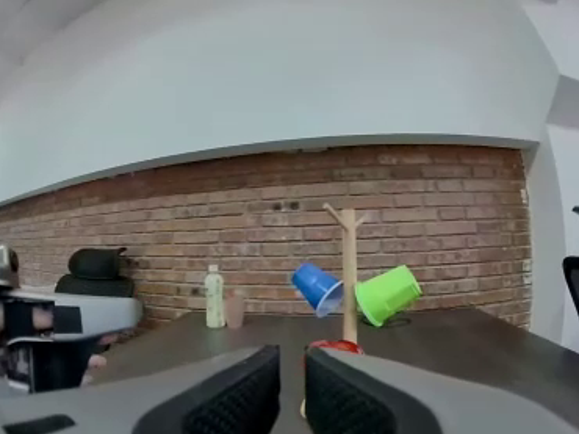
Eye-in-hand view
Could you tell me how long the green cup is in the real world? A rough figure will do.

84 millimetres.

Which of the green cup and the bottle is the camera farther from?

The bottle.

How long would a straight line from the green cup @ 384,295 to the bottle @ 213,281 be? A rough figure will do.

630 millimetres.

